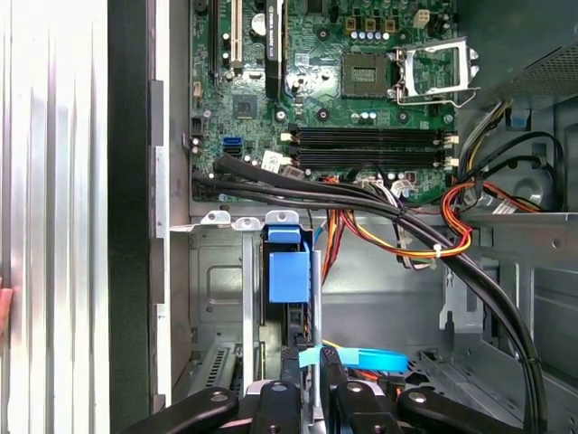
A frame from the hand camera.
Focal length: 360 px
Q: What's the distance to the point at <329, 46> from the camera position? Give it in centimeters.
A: Roughly 32.9 cm
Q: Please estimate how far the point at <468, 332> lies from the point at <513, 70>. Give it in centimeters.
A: Roughly 20.8 cm
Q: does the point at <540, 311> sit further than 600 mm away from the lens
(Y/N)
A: N
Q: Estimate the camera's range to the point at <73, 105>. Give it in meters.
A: Roughly 0.331 m
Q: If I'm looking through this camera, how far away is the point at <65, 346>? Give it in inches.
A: Roughly 13.0 in
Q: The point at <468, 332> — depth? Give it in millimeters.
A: Roughly 293 mm
